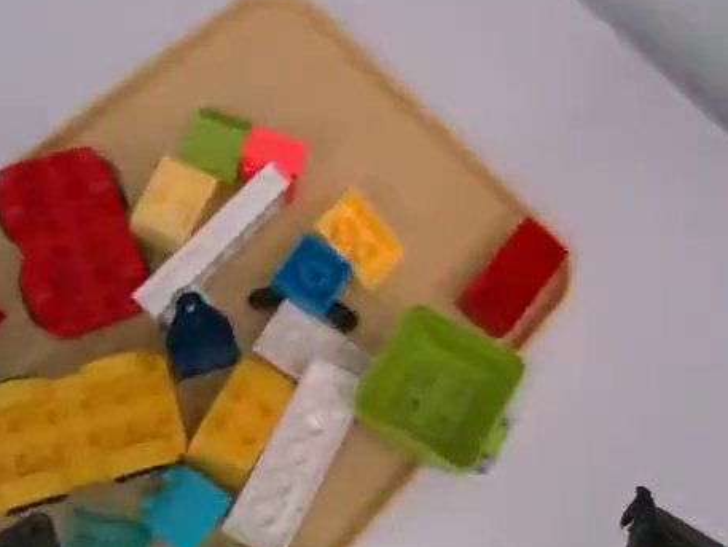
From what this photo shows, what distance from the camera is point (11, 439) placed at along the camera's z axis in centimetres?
27.2

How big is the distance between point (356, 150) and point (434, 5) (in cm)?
12.9

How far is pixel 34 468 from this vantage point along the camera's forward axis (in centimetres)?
27.1

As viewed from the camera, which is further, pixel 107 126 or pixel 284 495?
pixel 107 126

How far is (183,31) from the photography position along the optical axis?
0.39m

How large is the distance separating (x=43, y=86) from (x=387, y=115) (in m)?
0.20

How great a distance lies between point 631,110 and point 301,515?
343mm

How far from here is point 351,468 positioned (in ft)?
1.05

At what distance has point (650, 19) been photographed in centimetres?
46.0

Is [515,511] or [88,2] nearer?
[515,511]

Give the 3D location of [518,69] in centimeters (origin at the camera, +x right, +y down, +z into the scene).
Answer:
(10.3, -13.6, 42.9)

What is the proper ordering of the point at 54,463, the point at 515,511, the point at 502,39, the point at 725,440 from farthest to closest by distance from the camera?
the point at 502,39, the point at 725,440, the point at 515,511, the point at 54,463

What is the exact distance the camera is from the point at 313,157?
1.228 feet

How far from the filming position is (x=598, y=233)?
401mm

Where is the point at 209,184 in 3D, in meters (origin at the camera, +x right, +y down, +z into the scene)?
(-0.083, -0.047, 0.334)

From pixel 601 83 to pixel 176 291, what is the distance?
0.32 meters

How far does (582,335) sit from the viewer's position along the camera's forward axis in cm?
37.6
